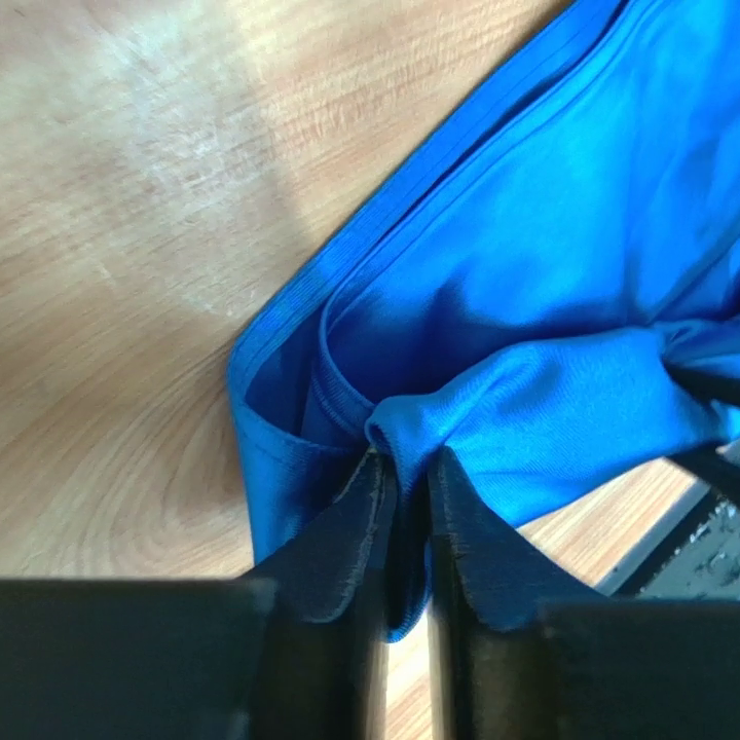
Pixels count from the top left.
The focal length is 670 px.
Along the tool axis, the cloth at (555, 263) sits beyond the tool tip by 2.5 inches.
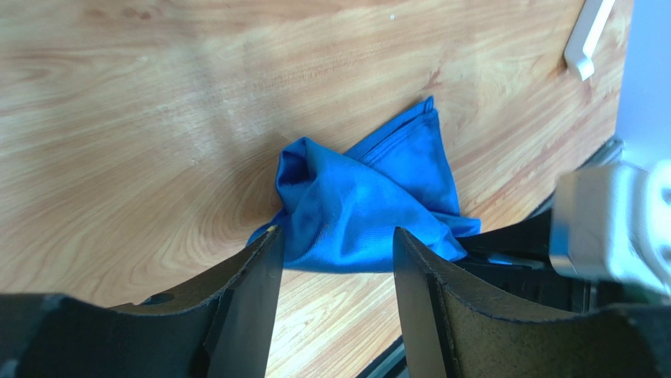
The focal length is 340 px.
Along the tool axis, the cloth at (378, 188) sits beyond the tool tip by 2.0 inches.
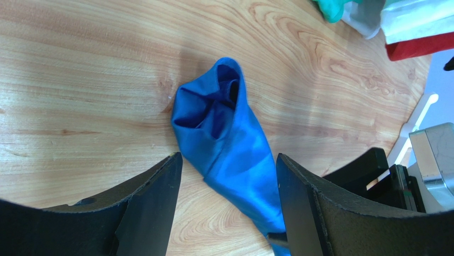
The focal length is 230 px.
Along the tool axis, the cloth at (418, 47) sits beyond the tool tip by 6.1 inches.
